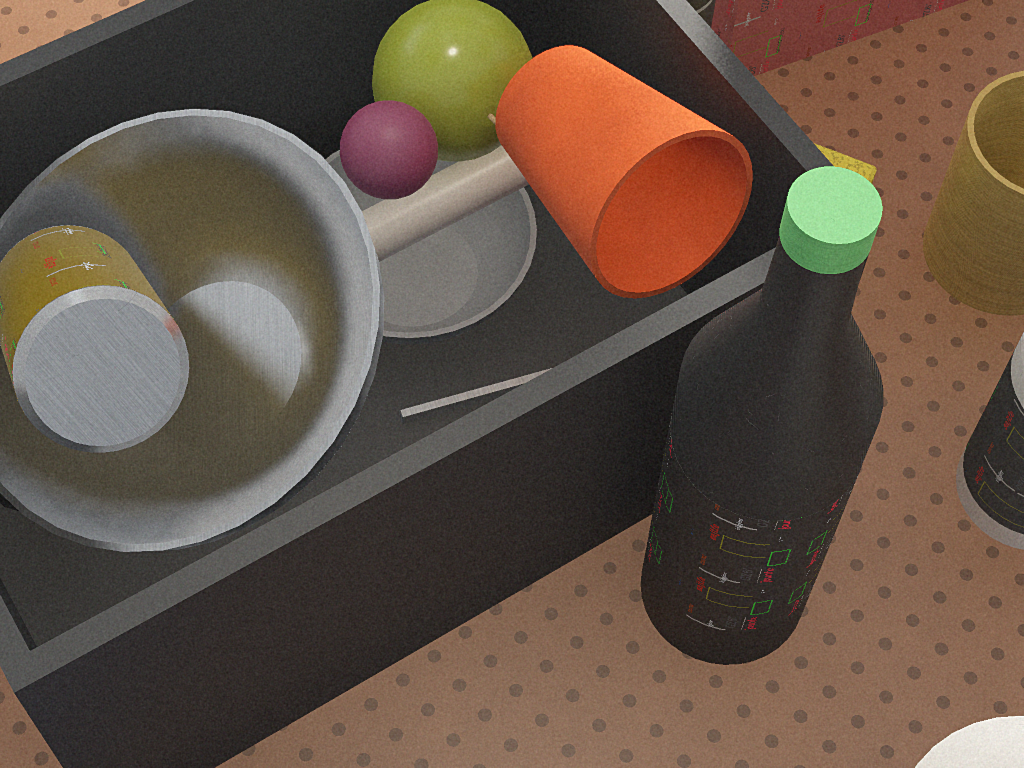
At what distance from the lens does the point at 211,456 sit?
0.77m

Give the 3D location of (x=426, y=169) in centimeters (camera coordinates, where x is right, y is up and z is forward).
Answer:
(-3.7, 9.2, 76.3)

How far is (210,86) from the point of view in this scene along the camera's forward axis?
82.0cm

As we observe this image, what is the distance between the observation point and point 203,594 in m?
0.64

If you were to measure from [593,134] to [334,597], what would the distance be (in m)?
0.21

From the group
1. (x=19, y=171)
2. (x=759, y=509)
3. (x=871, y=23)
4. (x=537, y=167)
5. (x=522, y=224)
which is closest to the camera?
(x=759, y=509)

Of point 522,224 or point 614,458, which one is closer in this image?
point 614,458

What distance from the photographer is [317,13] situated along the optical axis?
823 millimetres

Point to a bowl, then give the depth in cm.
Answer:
[242, 313], 78.9 cm

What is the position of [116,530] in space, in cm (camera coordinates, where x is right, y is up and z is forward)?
(-16.4, -6.1, 73.6)

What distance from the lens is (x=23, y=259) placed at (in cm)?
73.4

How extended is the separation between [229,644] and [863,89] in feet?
1.61

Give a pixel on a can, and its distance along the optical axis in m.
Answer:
(88,341), 0.666 m

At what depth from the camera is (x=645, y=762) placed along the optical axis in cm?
77.8

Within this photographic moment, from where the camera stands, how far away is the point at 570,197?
722 millimetres

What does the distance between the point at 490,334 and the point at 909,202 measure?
0.773 ft

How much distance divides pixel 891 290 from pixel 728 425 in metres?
0.30

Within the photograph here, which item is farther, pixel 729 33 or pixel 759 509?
pixel 729 33

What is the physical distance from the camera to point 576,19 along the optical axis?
0.86 meters
